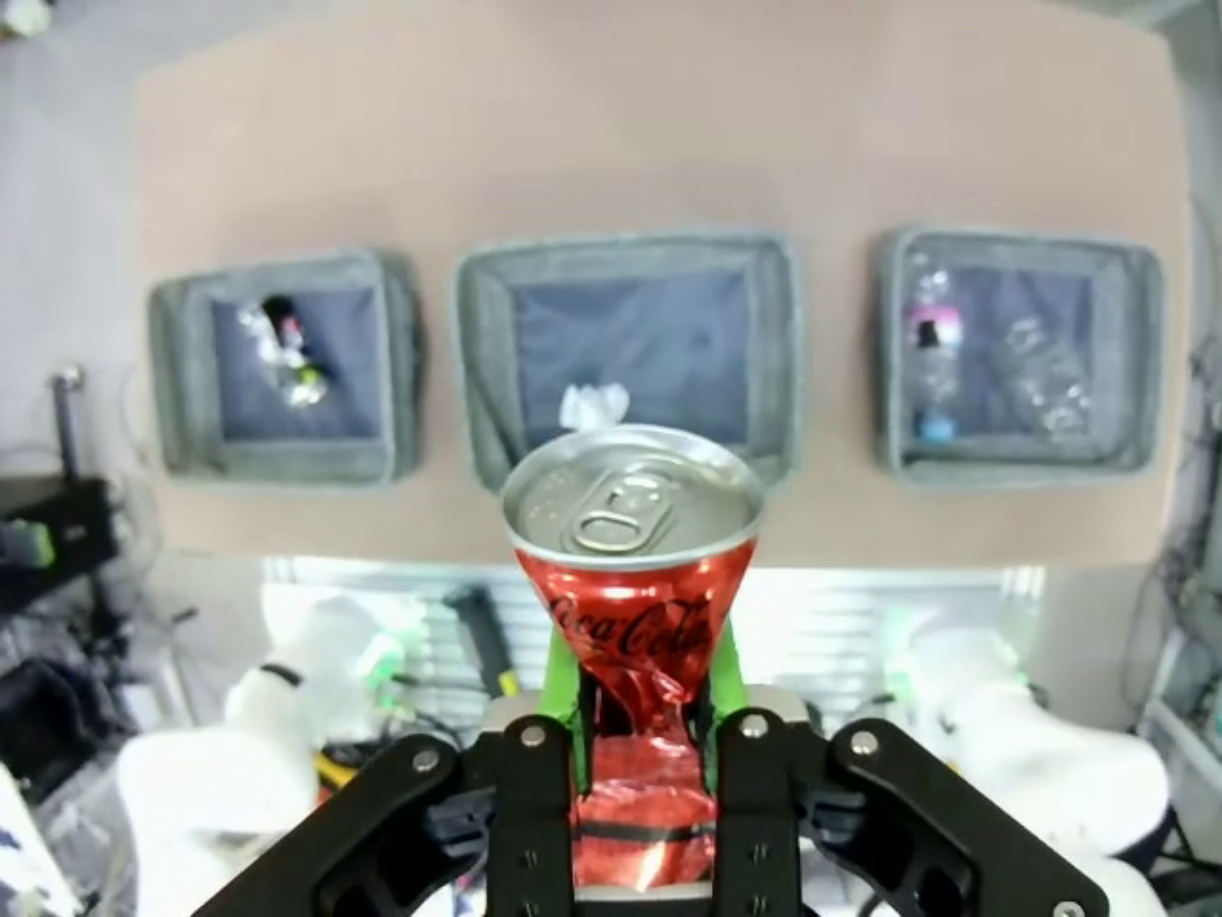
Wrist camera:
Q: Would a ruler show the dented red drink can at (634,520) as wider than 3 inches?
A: no
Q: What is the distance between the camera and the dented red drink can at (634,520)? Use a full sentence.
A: The dented red drink can at (634,520) is at a depth of 120 millimeters.
